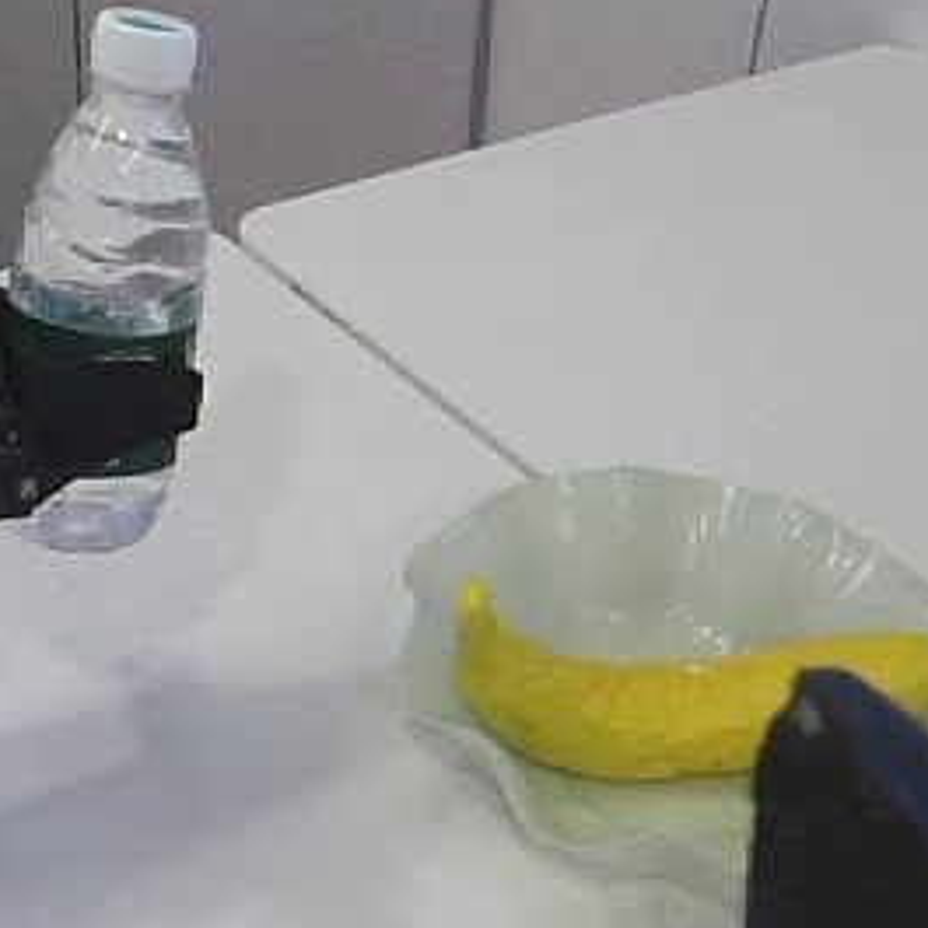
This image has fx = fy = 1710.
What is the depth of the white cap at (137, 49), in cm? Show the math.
Physical size ~ 3.1 cm
Opposite edges: (94, 41), (193, 61)
Size in the image = sqrt((193 - 94)**2 + (61 - 41)**2) = 101 px
Depth = focal length * physical size / size in the image = 1710 * 3.1 / 101 = 52.5 cm
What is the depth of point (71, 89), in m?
1.649
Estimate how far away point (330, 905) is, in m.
0.597
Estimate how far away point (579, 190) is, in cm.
108.1
